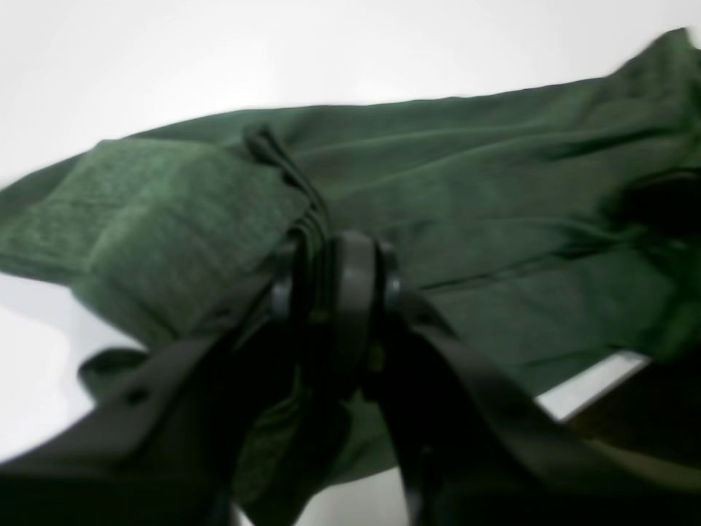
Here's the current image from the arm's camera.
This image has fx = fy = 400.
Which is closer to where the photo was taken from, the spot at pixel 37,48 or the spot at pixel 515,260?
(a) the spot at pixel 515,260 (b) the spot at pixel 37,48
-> (b) the spot at pixel 37,48
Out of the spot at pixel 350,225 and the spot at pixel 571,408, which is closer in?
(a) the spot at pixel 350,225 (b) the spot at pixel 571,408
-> (a) the spot at pixel 350,225
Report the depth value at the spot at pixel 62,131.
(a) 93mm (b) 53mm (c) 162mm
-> (c) 162mm
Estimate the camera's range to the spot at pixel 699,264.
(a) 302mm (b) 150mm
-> (a) 302mm
